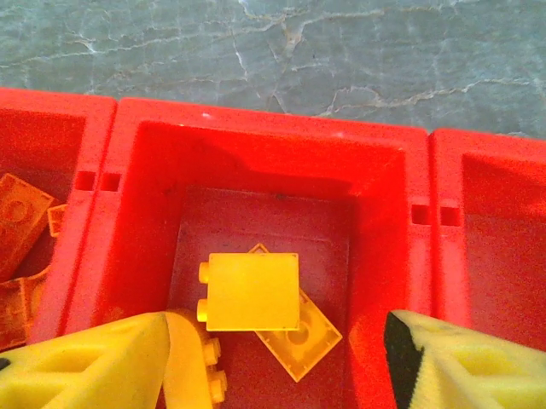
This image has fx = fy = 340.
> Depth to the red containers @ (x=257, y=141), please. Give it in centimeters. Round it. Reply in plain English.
Measured from the camera, the red containers @ (x=257, y=141) is 13 cm away.
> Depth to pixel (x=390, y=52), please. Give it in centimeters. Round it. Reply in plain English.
Measured from the camera, pixel (x=390, y=52) is 23 cm away.
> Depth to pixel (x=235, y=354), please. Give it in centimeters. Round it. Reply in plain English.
Measured from the camera, pixel (x=235, y=354) is 18 cm away.
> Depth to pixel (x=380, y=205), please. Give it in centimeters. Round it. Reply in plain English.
Measured from the camera, pixel (x=380, y=205) is 15 cm away.
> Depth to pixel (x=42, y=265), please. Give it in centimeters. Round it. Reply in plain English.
Measured from the camera, pixel (x=42, y=265) is 18 cm away.
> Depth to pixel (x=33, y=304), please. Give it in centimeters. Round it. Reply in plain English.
Measured from the camera, pixel (x=33, y=304) is 17 cm away.
